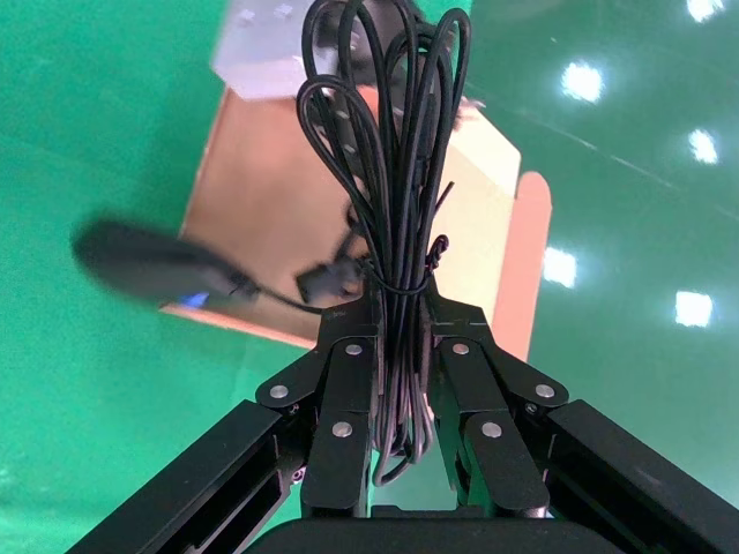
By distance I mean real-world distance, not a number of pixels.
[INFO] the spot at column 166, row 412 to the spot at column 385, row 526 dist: 37.4 cm
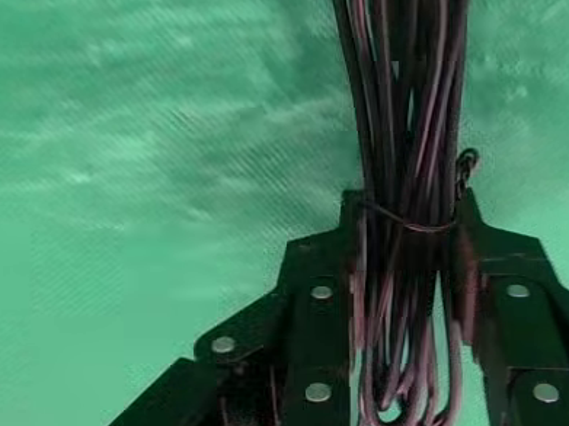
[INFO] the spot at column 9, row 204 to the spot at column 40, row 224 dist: 0.9 cm
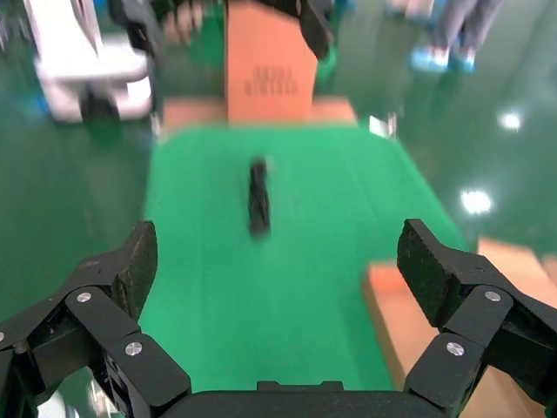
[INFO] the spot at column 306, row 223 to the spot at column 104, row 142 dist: 171.1 cm
